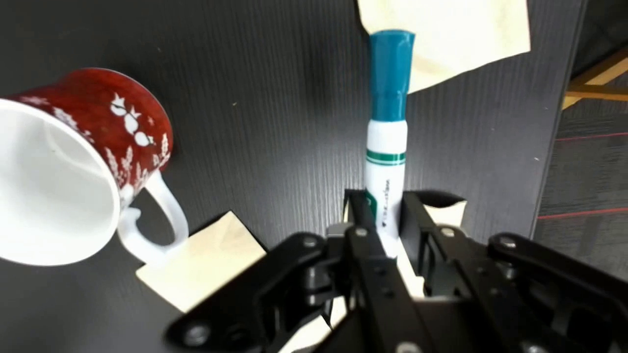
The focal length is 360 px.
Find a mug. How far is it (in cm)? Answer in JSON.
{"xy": [86, 129], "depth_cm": 17.3}
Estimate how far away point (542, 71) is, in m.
0.26
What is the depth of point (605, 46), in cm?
113.1
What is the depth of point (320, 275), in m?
0.12
